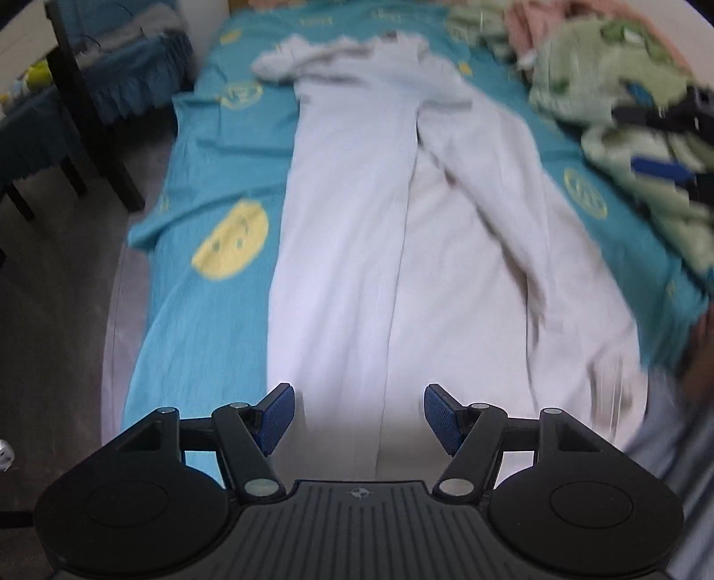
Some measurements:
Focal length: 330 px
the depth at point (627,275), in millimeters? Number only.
275
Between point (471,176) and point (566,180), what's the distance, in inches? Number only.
7.0
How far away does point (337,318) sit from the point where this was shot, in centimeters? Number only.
21.7
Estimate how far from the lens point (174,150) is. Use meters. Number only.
0.357
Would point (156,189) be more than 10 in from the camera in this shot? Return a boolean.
true
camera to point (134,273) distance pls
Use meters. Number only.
0.699
